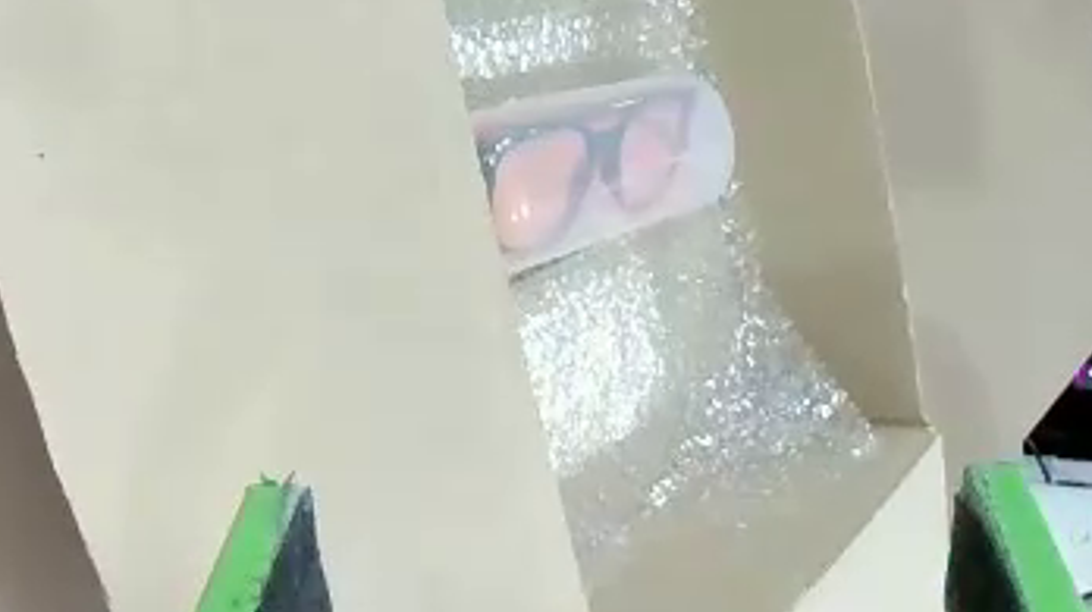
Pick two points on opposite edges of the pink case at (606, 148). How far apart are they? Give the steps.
Real size ≈ 6.5 cm
Edges: (594, 89), (625, 233)
Size in the image = sqrt((625 - 594)^2 + (233 - 89)^2) = 147 px
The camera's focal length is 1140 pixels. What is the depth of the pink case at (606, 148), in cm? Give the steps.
Depth = focal length * real size / size in the image = 1140 * 6.5 / 147 = 50.4 cm
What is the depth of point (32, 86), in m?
0.232
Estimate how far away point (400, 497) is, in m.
0.282
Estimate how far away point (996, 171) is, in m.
0.877
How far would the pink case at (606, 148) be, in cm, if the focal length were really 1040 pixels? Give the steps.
Depth = focal length * real size / size in the image = 1040 * 6.5 / 147 = 46.0 cm
